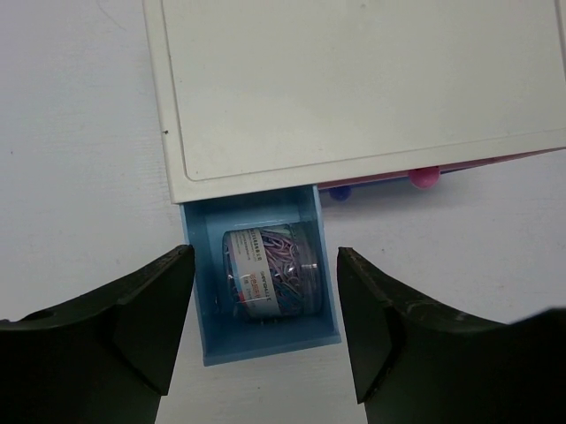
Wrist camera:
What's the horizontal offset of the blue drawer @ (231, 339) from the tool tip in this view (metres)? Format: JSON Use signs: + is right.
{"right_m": -0.020}
